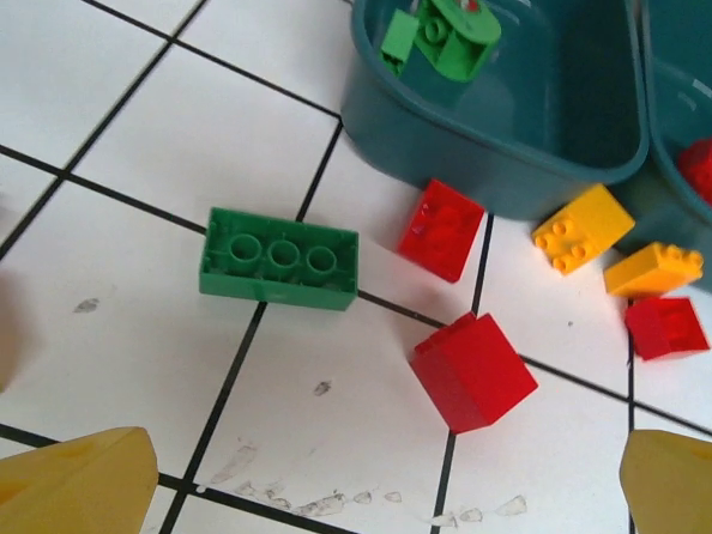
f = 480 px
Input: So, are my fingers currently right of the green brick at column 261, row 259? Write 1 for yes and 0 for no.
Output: 1
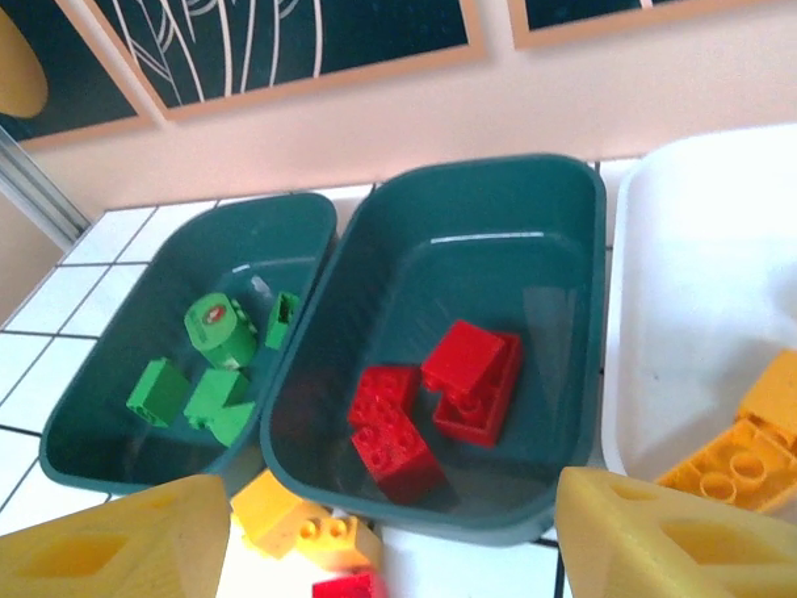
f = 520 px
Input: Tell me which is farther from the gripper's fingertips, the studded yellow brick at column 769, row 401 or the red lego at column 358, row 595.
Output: the studded yellow brick
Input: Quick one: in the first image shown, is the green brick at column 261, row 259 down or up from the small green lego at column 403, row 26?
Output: down
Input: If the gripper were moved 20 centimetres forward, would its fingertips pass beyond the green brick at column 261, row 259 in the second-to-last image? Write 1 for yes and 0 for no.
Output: 1
